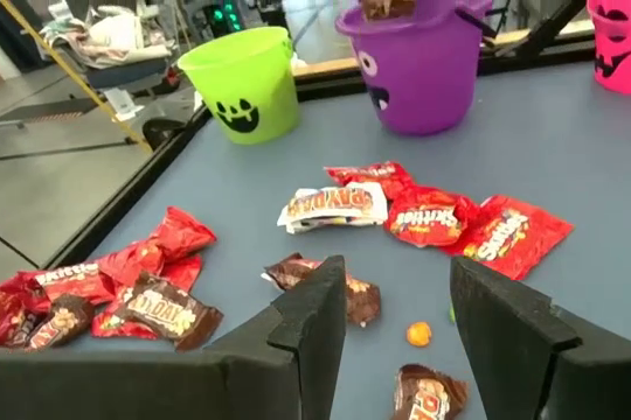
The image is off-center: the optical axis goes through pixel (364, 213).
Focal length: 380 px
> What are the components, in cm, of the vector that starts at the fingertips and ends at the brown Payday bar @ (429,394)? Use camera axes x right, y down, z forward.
2.5, 7.7, 9.0
